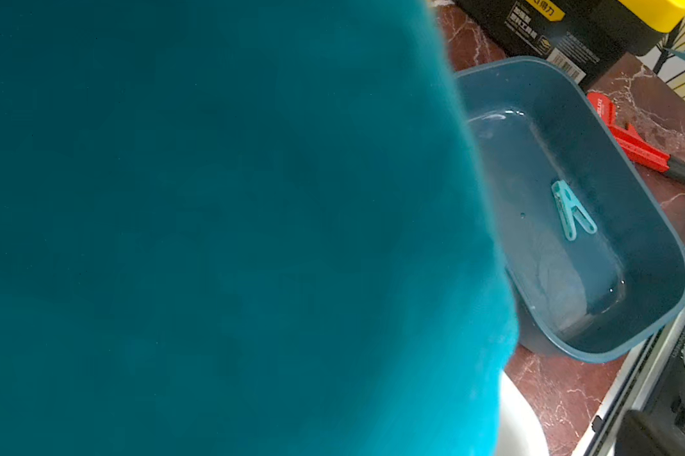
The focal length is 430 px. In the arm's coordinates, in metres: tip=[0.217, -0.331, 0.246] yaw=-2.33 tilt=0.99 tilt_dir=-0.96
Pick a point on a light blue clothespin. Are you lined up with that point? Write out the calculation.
Light blue clothespin: at (570, 209)
Going straight down, the gripper lands at: (302, 432)
Error right in the image ≈ 0.235 m
Error up in the image ≈ 0.177 m
Image right, in the arm's axes = (cos(yaw), sin(yaw)) = (cos(-2.33), sin(-2.33)) = (-0.688, -0.725)
Image up, in the arm's axes = (-sin(yaw), cos(yaw)) = (0.725, -0.688)
Move = error right * image right + error up * image up = 0.235 * (-0.688, -0.725) + 0.177 * (0.725, -0.688) = (-0.033, -0.292) m
Goal = tip + move = (0.217, -0.331) + (-0.033, -0.292) = (0.184, -0.623) m
Distance to move = sqrt((-0.033)^2 + (-0.292)^2) = 0.294 m
Lined up (within 0.02 m)? 0.294 >= 0.02, so no
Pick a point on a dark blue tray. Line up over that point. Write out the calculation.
Dark blue tray: at (600, 286)
Going straight down, the gripper lands at: (302, 432)
Error right in the image ≈ 0.260 m
Error up in the image ≈ 0.111 m
Image right, in the arm's axes = (cos(yaw), sin(yaw)) = (cos(-2.33), sin(-2.33)) = (-0.688, -0.725)
Image up, in the arm's axes = (-sin(yaw), cos(yaw)) = (0.725, -0.688)
Move = error right * image right + error up * image up = 0.260 * (-0.688, -0.725) + 0.111 * (0.725, -0.688) = (-0.098, -0.265) m
Goal = tip + move = (0.217, -0.331) + (-0.098, -0.265) = (0.119, -0.596) m
Distance to move = sqrt((-0.098)^2 + (-0.265)^2) = 0.283 m
Already lined up (within 0.02 m)? 0.283 >= 0.02, so no
